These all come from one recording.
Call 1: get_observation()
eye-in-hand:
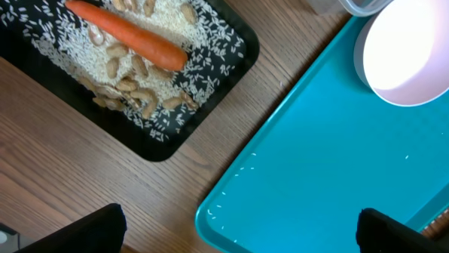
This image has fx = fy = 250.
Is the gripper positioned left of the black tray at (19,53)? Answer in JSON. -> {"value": false}
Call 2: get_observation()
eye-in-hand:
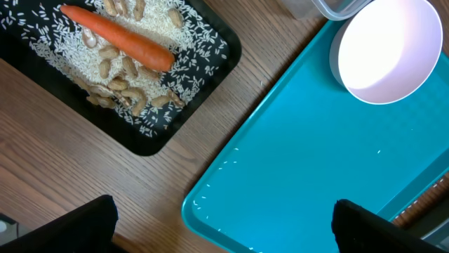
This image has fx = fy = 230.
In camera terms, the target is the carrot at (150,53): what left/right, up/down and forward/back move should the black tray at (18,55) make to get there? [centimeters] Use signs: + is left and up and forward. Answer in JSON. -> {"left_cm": -15.5, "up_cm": 0.0, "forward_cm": -0.3}
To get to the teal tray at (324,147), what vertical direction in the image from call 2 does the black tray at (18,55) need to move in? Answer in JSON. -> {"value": "down"}
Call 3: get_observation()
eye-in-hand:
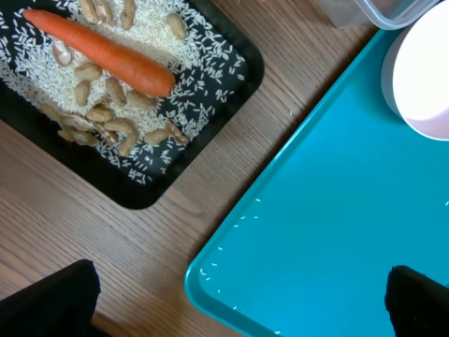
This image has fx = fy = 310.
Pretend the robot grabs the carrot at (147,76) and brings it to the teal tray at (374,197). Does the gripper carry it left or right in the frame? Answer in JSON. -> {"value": "right"}
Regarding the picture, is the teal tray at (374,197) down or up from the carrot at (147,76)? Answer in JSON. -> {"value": "down"}
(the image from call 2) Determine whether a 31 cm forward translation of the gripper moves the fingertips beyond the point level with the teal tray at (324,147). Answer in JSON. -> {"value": true}
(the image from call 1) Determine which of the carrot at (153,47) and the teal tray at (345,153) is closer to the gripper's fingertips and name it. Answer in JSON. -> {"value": "carrot"}
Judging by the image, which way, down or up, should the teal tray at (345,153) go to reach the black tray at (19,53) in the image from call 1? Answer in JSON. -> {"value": "up"}
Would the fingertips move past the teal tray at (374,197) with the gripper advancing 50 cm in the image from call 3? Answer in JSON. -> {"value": true}
